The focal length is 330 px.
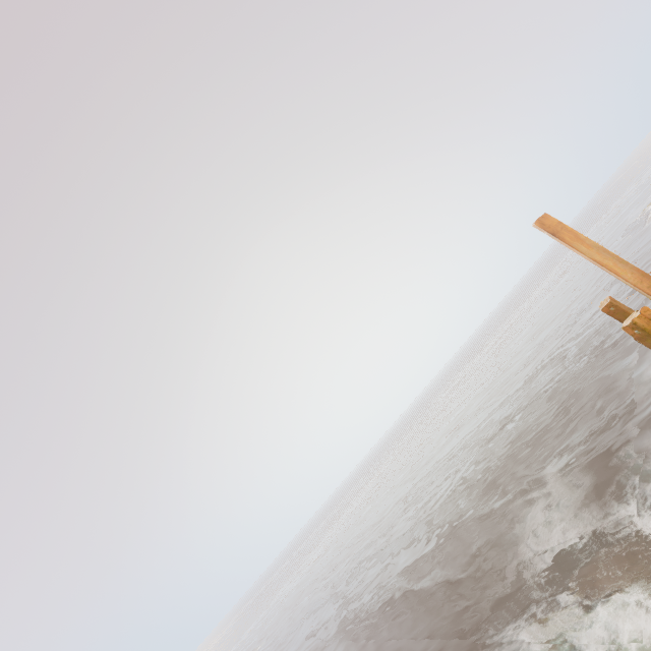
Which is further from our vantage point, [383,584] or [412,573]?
[383,584]

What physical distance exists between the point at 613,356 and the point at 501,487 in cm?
824

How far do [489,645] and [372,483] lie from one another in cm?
7260

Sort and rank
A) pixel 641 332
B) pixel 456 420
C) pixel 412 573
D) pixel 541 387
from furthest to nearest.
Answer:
pixel 456 420 > pixel 541 387 > pixel 412 573 > pixel 641 332

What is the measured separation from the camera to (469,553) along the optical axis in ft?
43.4

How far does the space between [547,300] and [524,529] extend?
5189cm

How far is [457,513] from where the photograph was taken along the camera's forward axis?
1764 cm

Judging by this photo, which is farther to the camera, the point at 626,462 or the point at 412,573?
the point at 412,573

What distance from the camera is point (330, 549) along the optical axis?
170ft

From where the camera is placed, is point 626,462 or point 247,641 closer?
point 626,462

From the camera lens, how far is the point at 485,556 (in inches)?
474

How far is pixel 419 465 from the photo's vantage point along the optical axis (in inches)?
1551

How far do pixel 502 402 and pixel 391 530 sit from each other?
14294mm

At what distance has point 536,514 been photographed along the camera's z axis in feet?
37.2

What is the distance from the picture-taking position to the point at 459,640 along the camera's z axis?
32.3 feet

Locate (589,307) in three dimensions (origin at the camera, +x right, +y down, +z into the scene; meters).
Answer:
(21.43, -1.44, 26.42)

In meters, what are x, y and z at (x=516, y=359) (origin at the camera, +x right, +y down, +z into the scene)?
(21.77, 3.89, 37.16)

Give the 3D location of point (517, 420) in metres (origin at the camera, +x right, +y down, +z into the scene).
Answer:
(12.18, 6.04, 20.67)

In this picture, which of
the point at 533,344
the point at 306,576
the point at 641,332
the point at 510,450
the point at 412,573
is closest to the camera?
the point at 641,332

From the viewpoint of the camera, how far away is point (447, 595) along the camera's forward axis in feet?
40.4

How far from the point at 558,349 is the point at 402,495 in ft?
69.2

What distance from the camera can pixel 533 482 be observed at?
13.1 metres

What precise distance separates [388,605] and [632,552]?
45.1 feet
